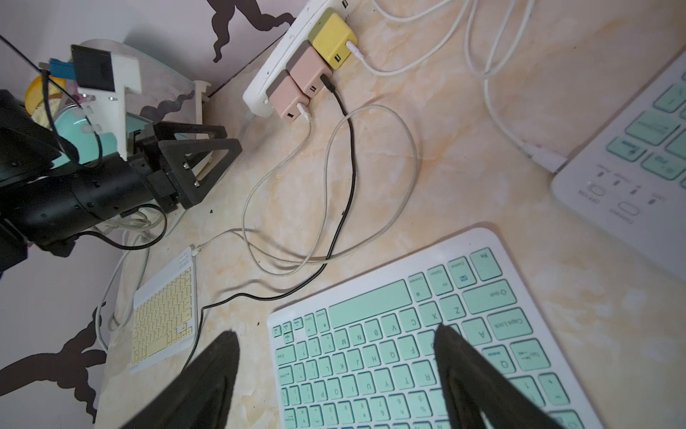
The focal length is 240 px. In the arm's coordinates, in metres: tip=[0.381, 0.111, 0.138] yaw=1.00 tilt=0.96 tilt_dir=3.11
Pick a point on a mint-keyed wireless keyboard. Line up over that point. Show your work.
Mint-keyed wireless keyboard: pixel (371, 356)
Spot straight below the gripper: (426, 318)
Offset right in the image ≈ -0.050 m
Offset up in the image ≈ -0.032 m
Image right, in the arm's axes = (cos(yaw), sin(yaw)) = (cos(1.00), sin(1.00)) = (0.540, 0.841)
Image up, in the arm's axes = (-sin(yaw), cos(yaw)) = (-0.841, 0.540)
Move = offset right * image right + offset up * image up = -0.050 * (0.540, 0.841) + (-0.032) * (-0.841, 0.540) = (0.000, -0.059) m
Target = tip + move = (0.381, 0.111) + (0.000, -0.059) = (0.381, 0.052) m
Distance to move = sqrt(0.000^2 + (-0.059)^2) = 0.059 m
Already lined up (within 0.02 m)? 0.059 >= 0.02, so no
